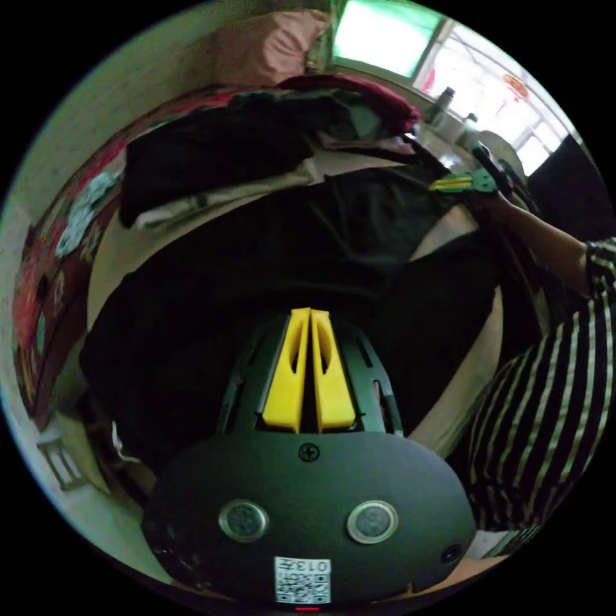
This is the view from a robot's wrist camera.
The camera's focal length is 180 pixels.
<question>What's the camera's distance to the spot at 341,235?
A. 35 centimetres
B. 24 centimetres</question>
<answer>A</answer>
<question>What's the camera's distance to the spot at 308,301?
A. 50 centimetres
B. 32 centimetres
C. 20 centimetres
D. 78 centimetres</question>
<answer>B</answer>
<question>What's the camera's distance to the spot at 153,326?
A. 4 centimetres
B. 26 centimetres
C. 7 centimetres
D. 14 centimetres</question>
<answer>B</answer>
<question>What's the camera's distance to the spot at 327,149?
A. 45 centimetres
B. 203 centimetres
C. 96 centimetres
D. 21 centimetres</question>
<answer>A</answer>
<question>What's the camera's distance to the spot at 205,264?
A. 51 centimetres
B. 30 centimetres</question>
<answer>B</answer>
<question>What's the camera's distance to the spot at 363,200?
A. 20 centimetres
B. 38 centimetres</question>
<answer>B</answer>
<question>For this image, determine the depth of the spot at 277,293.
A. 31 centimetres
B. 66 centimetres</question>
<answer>A</answer>
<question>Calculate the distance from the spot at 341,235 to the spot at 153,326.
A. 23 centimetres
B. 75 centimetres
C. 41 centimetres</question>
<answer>C</answer>
